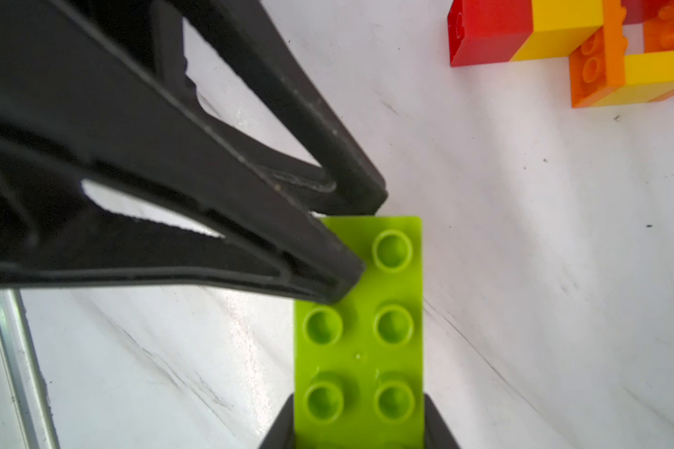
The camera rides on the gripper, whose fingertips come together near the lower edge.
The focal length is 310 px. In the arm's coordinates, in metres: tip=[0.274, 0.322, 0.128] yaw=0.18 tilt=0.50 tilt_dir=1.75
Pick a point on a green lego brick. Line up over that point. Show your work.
Green lego brick: pixel (356, 353)
Going straight down, the gripper lands at: (360, 417)
Offset right in the picture ≈ -0.001 m
Offset up in the picture ≈ 0.025 m
Picture right, in the arm's axes = (cos(yaw), sin(yaw)) = (cos(0.18), sin(0.18)) = (0.984, 0.179)
Picture up, in the arm's axes = (-sin(yaw), cos(yaw)) = (-0.179, 0.984)
Move = offset right · picture right + offset up · picture up = -0.001 · (0.984, 0.179) + 0.025 · (-0.179, 0.984) = (-0.005, 0.024) m
New position = tip + move = (0.274, 0.322) + (-0.005, 0.024) = (0.269, 0.346) m
Length of the move = √((-0.005)² + 0.024²) = 0.025 m
Lined up before moving (within 0.02 m)? 0.025 ≥ 0.02, so no
